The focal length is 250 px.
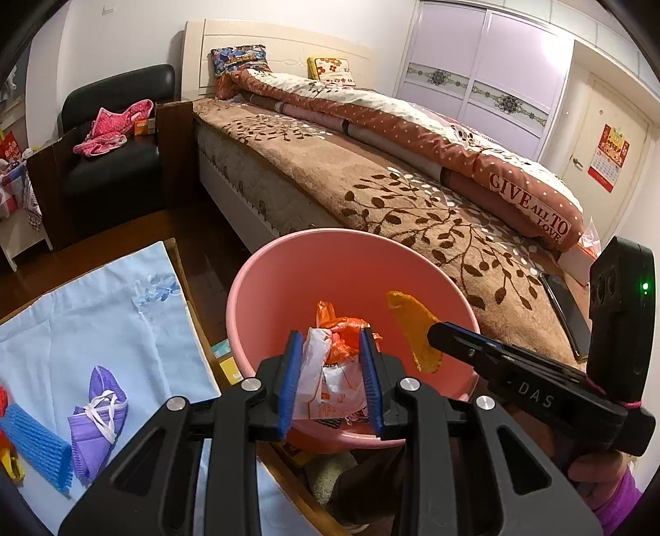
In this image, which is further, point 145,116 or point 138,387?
point 145,116

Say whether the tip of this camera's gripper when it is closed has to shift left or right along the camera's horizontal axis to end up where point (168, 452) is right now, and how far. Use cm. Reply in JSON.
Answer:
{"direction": "left", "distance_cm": 4.2}

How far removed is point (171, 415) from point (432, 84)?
3.10 m

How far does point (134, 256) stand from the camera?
0.718 ft

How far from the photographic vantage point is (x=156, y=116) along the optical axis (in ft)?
2.57

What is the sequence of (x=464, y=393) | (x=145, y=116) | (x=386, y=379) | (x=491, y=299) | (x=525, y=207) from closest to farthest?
(x=386, y=379) → (x=464, y=393) → (x=491, y=299) → (x=525, y=207) → (x=145, y=116)

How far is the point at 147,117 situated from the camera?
0.93 metres

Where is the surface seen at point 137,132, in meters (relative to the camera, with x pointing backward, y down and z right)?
(-0.925, -0.763, -1.057)

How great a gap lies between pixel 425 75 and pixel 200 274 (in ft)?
9.57

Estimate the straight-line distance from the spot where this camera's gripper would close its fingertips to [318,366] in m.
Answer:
0.02

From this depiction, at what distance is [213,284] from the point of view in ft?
2.83

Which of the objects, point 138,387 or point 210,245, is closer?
point 138,387

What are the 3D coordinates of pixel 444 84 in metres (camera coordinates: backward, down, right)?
(-1.940, -1.982, 1.203)

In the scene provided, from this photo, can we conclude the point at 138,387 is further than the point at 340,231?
No

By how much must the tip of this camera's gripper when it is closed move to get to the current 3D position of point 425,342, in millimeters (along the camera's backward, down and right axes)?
(-41, 16, 69)

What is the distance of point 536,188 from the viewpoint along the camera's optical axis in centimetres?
31.8

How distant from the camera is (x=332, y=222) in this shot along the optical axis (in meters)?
0.43

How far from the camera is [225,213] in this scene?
94.1 cm

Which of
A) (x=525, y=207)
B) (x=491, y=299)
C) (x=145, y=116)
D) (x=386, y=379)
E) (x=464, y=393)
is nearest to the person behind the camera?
(x=386, y=379)

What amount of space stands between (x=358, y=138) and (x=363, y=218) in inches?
15.18

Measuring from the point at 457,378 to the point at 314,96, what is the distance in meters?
0.89

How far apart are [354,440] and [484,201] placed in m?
0.49

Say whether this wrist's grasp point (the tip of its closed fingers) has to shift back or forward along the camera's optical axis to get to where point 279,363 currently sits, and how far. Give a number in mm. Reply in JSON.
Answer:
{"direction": "back", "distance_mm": 35}

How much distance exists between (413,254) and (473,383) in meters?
0.16

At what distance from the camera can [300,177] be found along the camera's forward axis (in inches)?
18.47

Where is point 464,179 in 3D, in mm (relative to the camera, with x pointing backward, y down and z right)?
(-446, -191, 273)

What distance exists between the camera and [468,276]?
0.30 meters
